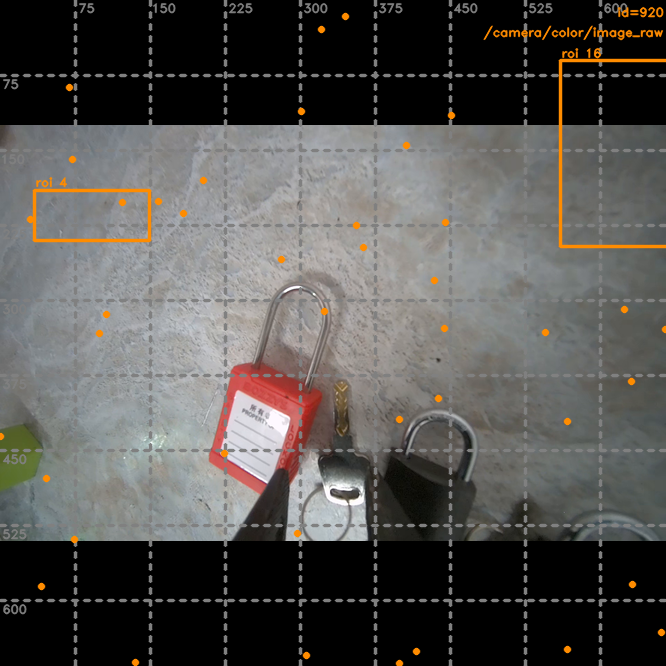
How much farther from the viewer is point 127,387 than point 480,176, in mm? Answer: 61
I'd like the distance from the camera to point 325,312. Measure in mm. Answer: 105
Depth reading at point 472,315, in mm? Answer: 92
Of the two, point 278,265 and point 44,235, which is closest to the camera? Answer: point 278,265
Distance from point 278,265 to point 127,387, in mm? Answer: 124
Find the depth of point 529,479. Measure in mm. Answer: 90
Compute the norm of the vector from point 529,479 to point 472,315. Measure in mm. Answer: 63
